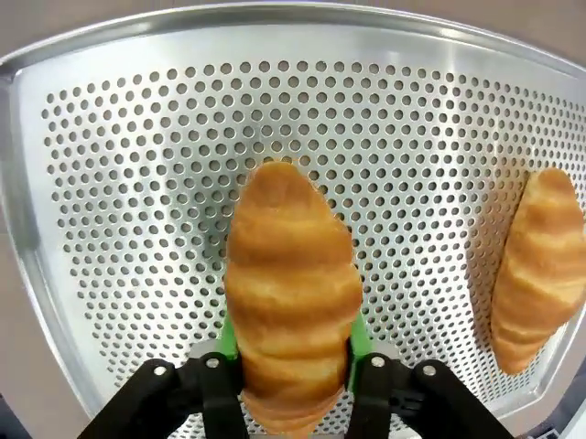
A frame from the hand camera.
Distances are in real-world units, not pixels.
Q: How long would a straight line from the spot at pixel (227, 211) to the spot at pixel (105, 287) be?
A: 8.0cm
Q: How long would a straight line from the spot at pixel (241, 205) to the tray seen at (111, 183) be?
A: 7.4cm
Q: How long would a straight line from the spot at pixel (174, 91) to the spot at pixel (188, 164) be?
A: 3.3cm
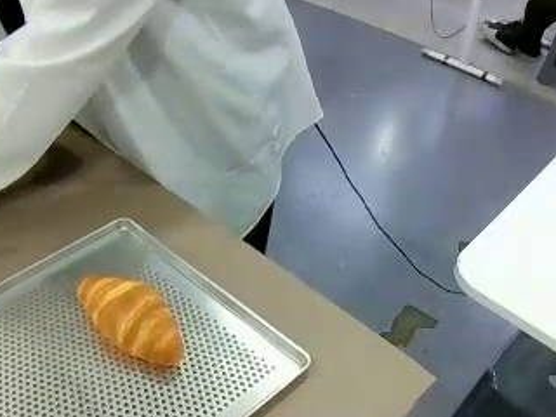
Q: How long would a straight line from the spot at pixel (164, 7) to the croissant seen at (134, 318) be?
A: 34.6cm
Q: How long would a straight line from the spot at pixel (16, 247) to the spot at pixel (185, 296) be?
A: 22.3cm
Q: How long would a straight line from the spot at pixel (264, 96) to the spot at pixel (532, 362) be?
A: 83.5cm
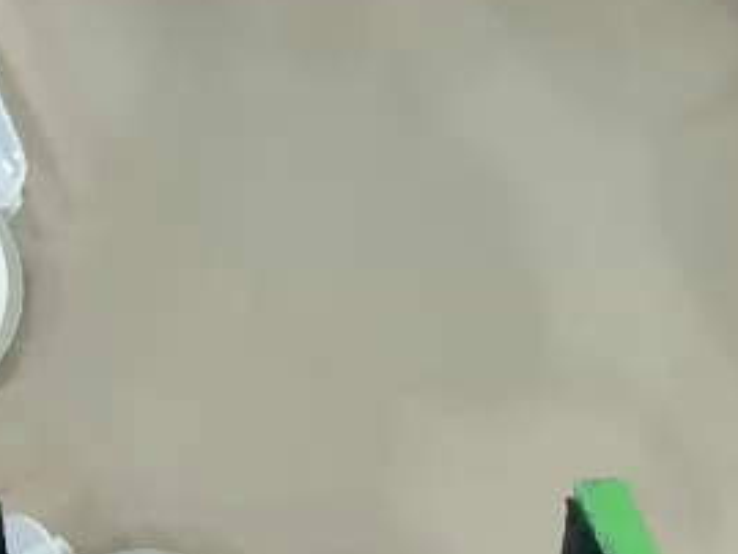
Q: How long would a straight line from the spot at pixel (393, 377) to the spot at pixel (547, 544) be?
A: 5.9cm
Q: How long would a straight line from the spot at pixel (363, 473) to the spot at pixel (550, 448) be?
A: 4.8cm
Q: How long would a straight line from the spot at pixel (97, 533) to the spot at pixel (283, 371) be?
A: 6.6cm
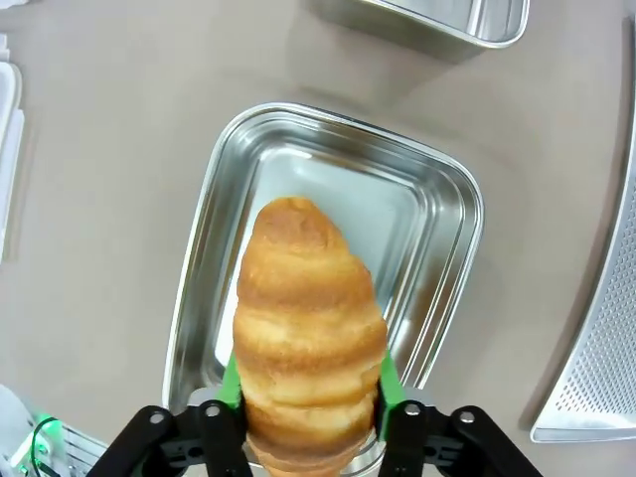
Q: How long would a straight line from the open steel container seen at (452, 249) to the golden croissant seen at (309, 329) be?
A: 10.1cm
Q: How long would a straight line from the spot at pixel (392, 328) to the spot at pixel (553, 53) be?
A: 22.2cm
Q: How long would a straight line from the spot at pixel (586, 413) to the spot at pixel (513, 40) be?
A: 32.8cm
